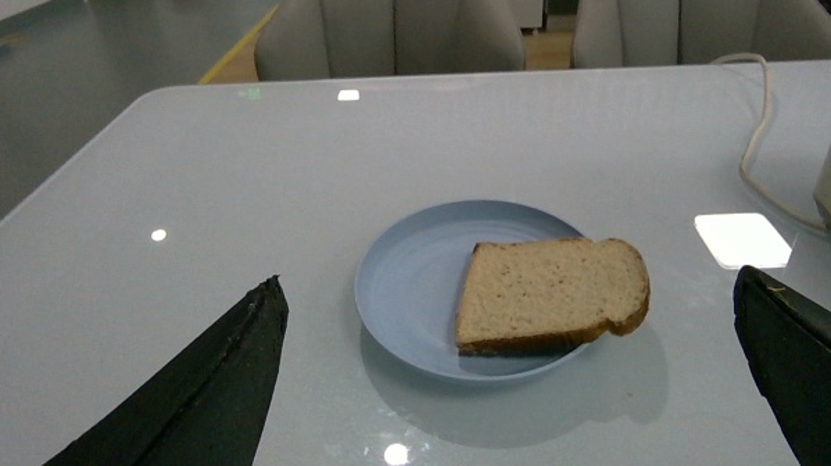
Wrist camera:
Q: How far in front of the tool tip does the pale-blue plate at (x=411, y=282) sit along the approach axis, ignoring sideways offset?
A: about 10.6in
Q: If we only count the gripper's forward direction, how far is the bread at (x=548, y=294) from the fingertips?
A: about 8.7in
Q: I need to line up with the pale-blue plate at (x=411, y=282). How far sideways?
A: left 1.4in
